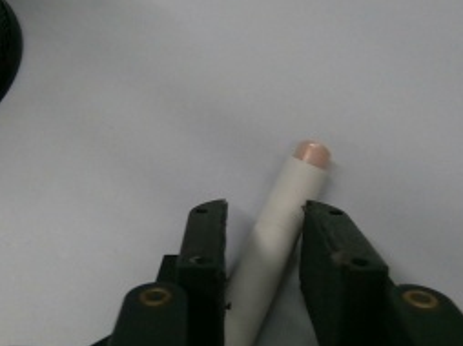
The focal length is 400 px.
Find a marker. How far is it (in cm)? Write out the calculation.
Position in the image: (254, 281)
Endpoints: (234, 273), (276, 291)
Span in the image = √((276 - 234)² + (291 - 273)²) = 46 px
Real span ≈ 1.2 cm
Distance = focal length × real span / span in the image = 400 × 1.2 / 46 = 10.4 cm
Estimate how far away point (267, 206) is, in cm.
10.1
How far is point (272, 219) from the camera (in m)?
0.10
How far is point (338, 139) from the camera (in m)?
0.13
